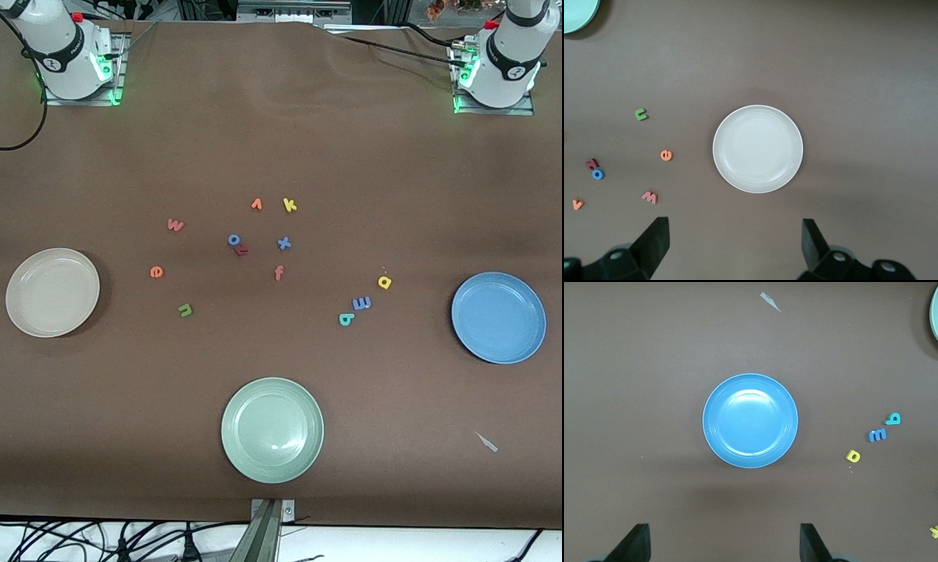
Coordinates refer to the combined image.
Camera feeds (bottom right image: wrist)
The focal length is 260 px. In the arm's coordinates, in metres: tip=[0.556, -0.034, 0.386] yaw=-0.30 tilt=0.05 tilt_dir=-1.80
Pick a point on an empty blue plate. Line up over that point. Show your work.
Empty blue plate: pixel (750, 421)
Where the gripper would land: (736, 437)
Offset right in the picture ≈ 0.030 m
Offset up in the picture ≈ 0.033 m
Picture right, in the arm's axes = (cos(yaw), sin(yaw)) = (cos(-0.30), sin(-0.30)) = (0.955, -0.296)
Picture up, in the arm's axes = (-sin(yaw), cos(yaw)) = (0.296, 0.955)
Move = offset right · picture right + offset up · picture up = 0.030 · (0.955, -0.296) + 0.033 · (0.296, 0.955) = (0.038, 0.023) m
New position = tip + move = (0.556, -0.034) + (0.038, 0.023) = (0.594, -0.011) m
Distance to move = √(0.038² + 0.023²) = 0.044 m
Lined up before moving (within 0.02 m)? 0.044 ≥ 0.02, so no
